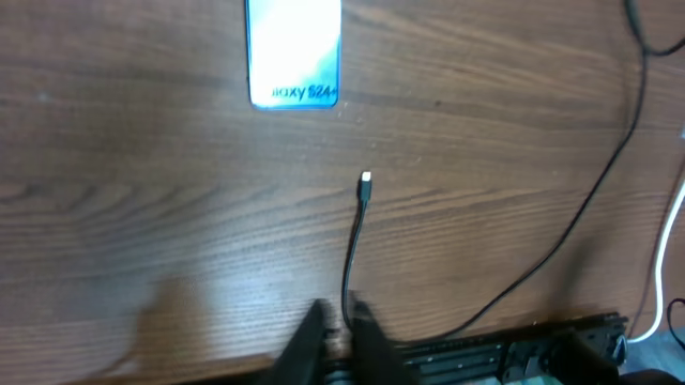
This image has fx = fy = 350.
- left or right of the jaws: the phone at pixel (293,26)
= left
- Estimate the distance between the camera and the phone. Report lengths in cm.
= 27.6
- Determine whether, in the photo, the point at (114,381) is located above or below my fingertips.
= below
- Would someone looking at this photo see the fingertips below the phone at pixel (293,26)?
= yes
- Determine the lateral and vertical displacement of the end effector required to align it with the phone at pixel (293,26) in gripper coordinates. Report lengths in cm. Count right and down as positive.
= (-3.9, -7.1)
